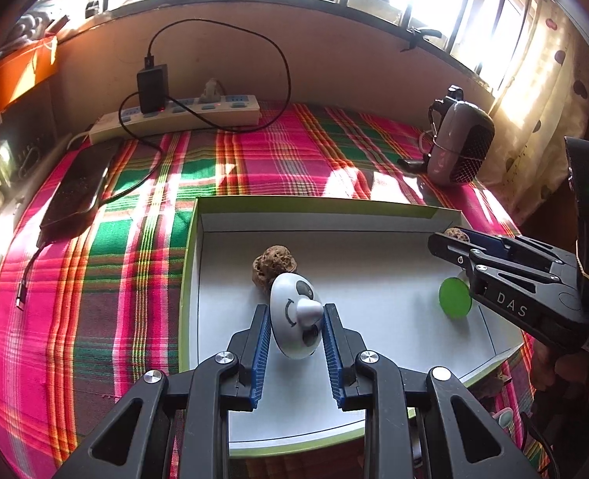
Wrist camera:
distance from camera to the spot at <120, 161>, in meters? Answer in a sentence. The depth of the spot at <120, 161> is 0.221 meters.
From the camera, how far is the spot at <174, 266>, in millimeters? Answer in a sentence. Looking through the camera, the spot at <174, 266> is about 151 millimeters away.
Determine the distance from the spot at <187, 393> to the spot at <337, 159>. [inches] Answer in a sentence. The straight-line distance between the spot at <187, 393> and the spot at <337, 159> is 11.0 inches.
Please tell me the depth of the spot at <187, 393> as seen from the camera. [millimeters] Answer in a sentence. The spot at <187, 393> lies at roughly 63 millimeters from the camera.
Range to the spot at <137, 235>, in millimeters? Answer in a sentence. Relative to the camera, the spot at <137, 235> sits at a depth of 160 millimeters.
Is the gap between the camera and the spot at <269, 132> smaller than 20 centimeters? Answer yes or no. No.
